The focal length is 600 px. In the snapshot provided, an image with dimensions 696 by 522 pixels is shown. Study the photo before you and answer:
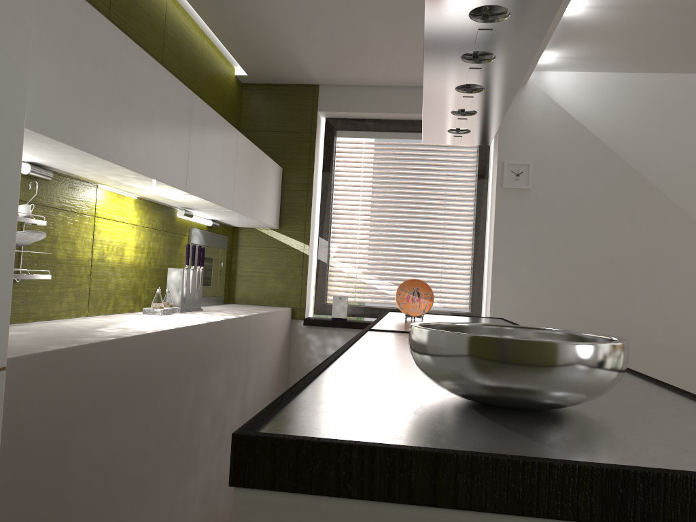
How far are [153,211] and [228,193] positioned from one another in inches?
15.0

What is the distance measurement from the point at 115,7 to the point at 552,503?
2.64 metres

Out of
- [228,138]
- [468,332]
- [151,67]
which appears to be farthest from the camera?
[228,138]

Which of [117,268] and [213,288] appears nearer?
[117,268]

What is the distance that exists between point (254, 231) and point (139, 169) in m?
2.15

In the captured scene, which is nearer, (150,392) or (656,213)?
(150,392)

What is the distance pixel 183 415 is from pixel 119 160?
100 centimetres

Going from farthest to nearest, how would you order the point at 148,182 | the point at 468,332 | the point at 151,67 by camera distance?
the point at 148,182 → the point at 151,67 → the point at 468,332

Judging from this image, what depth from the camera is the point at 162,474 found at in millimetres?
2160

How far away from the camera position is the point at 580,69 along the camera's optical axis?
154 inches

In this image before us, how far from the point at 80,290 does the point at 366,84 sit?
254cm

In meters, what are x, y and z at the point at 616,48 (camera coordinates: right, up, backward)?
(1.58, 1.25, -3.55)

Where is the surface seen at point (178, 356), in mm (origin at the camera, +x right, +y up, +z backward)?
(-631, -355, -2243)

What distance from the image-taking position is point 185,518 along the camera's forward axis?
240 centimetres

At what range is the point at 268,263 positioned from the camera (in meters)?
4.26

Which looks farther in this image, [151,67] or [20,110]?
[151,67]

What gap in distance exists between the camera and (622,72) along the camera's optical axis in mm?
3920

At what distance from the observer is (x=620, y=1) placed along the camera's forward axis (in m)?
2.98

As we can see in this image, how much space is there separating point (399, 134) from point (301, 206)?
0.89 m

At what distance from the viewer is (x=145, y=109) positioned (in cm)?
215

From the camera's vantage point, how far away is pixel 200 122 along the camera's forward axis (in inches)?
106

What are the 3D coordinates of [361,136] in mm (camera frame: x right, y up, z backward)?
(97, 911, -4402)

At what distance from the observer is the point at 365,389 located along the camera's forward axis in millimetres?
929
